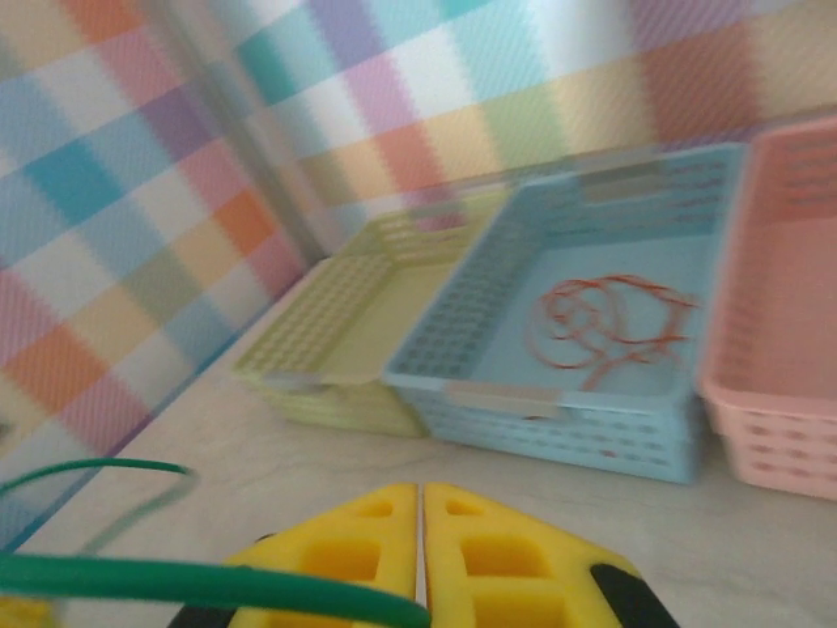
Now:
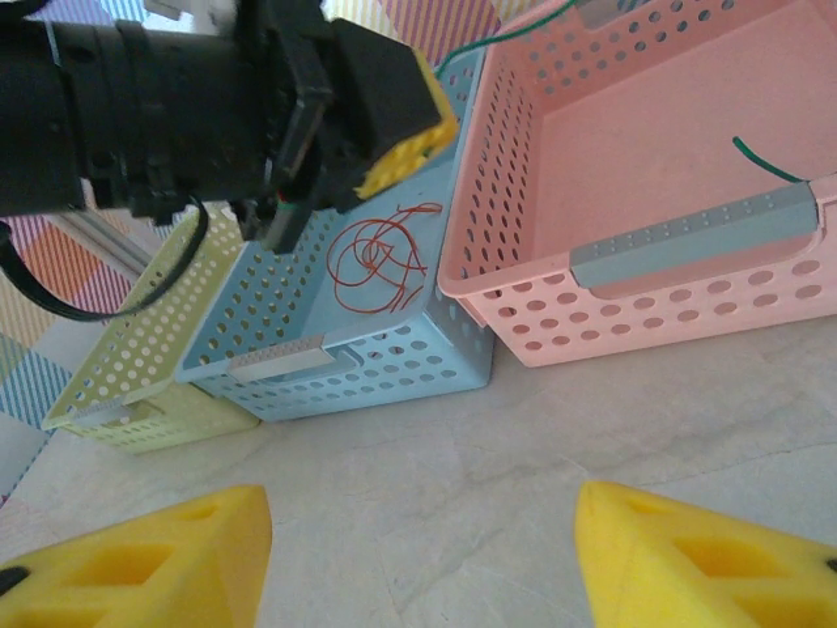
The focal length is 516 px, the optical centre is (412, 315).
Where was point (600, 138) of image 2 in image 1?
out of view
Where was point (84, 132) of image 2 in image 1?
moved
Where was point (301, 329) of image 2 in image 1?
[478, 358]
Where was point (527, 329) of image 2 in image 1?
[768, 451]
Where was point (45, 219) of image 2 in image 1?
[245, 182]
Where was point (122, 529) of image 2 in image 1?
on the gripper
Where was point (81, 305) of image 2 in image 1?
[254, 264]
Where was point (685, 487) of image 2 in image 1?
out of view
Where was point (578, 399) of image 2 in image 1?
[802, 536]
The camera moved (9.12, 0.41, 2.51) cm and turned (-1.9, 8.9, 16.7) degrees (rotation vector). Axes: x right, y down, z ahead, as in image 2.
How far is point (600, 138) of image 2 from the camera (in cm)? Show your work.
Same point in image 1: out of view, so can't triangulate
Depth by eye ≈ 38.1 cm
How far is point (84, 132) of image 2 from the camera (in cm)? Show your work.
Same point in image 1: it moved, so can't triangulate
Depth by eye ≈ 14.3 cm
